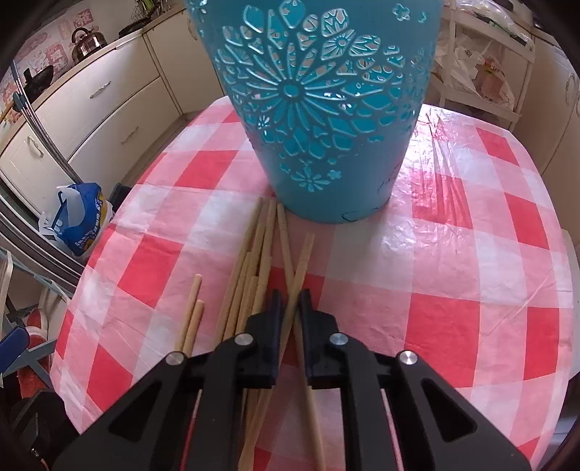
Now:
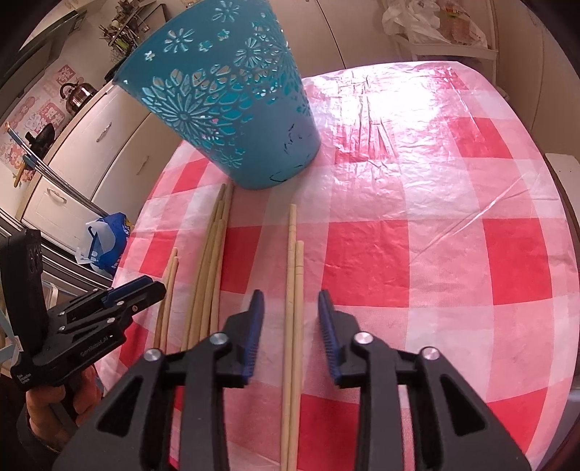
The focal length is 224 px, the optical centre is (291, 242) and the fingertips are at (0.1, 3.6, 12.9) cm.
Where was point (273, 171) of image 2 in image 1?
[351, 209]
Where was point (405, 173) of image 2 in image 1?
[479, 249]
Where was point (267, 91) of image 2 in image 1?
[411, 115]
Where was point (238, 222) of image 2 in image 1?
[290, 263]
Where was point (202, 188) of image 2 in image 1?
[224, 194]
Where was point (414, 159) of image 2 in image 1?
[484, 236]
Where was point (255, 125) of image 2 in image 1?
[374, 148]
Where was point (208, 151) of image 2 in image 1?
[282, 157]
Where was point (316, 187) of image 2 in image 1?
[394, 242]
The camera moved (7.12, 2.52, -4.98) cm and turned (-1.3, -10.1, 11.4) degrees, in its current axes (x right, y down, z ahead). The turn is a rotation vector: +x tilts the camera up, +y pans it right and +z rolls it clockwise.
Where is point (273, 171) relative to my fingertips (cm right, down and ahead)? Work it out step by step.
In image 1: (351, 209)
Lens distortion: small
Without the rotation = (351, 209) rotated by (1.3, 10.1, -11.4) degrees = (387, 185)
Parallax in x = 387 - 273 = 114 px
Pixels from centre = 387 - 291 = 96 px
Depth = (focal length · move right - pixels from centre · move ahead) / parallax = (224 · 7.12 - 96 · (-4.98)) / 114 = (1594.88 - (-478.08)) / 114 = 2072.96 / 114 = 18.2 cm
Right of the camera ≈ -1.5 cm
Down from the camera ≈ -6.0 cm
From the fingertips = (right, down, depth) - fingertips = (-1.5, -6.0, 18.2) - (0.1, 3.6, 12.9) = (-1.6, -9.6, 5.3) cm
Would closing now pinch that exact spot? no
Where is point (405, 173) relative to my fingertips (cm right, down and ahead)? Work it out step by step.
In image 1: (479, 249)
Lens distortion: too large to triangulate
Depth by eye ≈ 14.5 cm
Right of the camera ≈ 8.5 cm
Down from the camera ≈ -5.2 cm
From the fingertips = (right, down, depth) - fingertips = (8.5, -5.2, 14.5) - (0.1, 3.6, 12.9) = (8.4, -8.8, 1.6) cm
Would closing now pinch that exact spot? no
